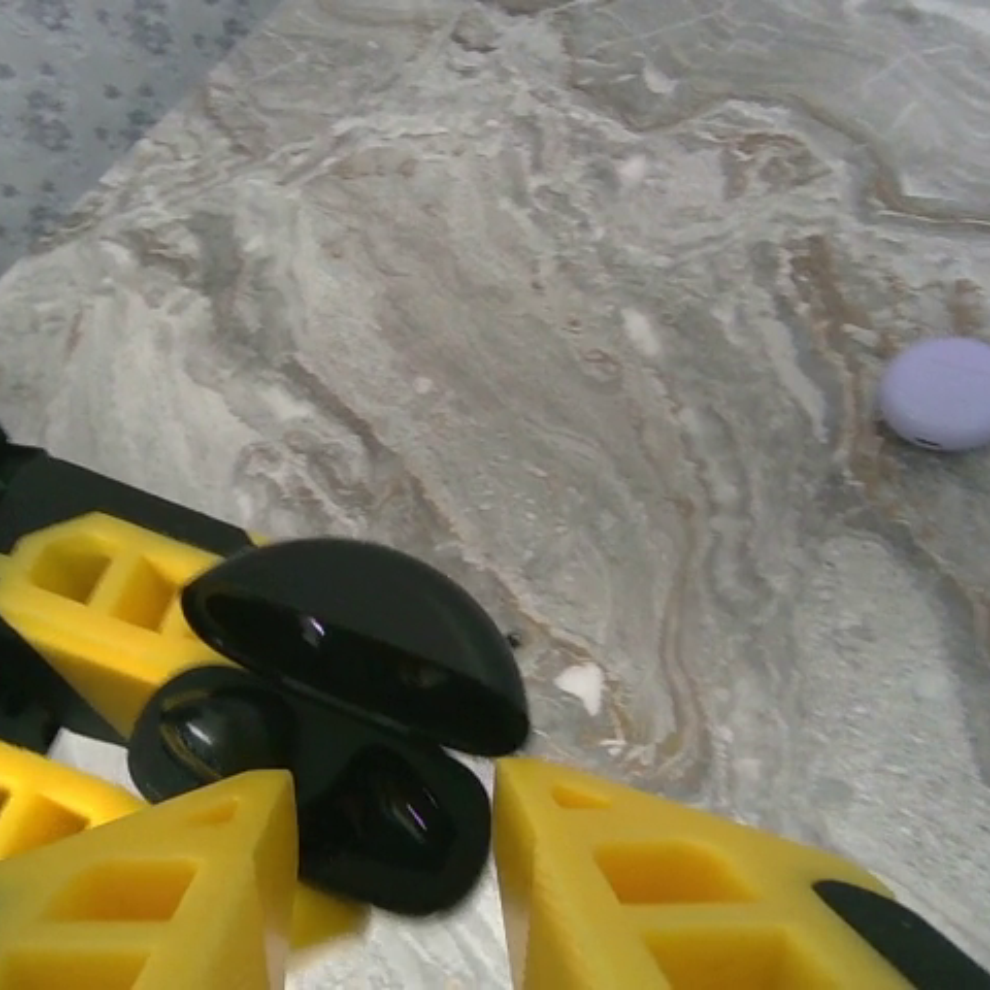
(1) If I poke the lilac disc on its right side, will it slide toward the centre of the photo?
Solution: yes
(2) Suppose a toy car drives from the lilac disc straight to the photo's right side. Does it have to cross the middle of the photo?
Solution: no
